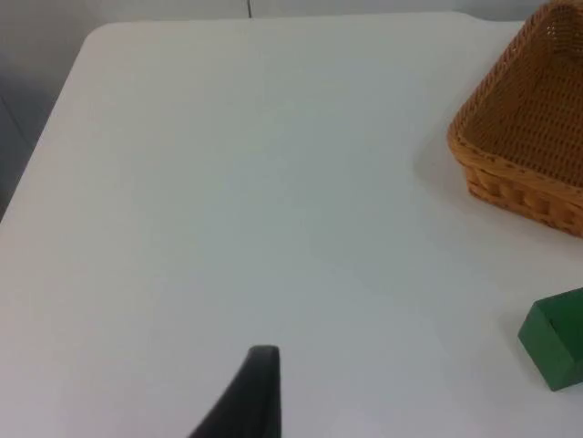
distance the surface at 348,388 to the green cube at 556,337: 146 mm
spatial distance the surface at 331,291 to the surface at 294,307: 33 mm
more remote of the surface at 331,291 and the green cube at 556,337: The surface at 331,291
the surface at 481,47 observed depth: 673 mm
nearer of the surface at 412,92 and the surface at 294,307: The surface at 294,307
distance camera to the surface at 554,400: 398 mm
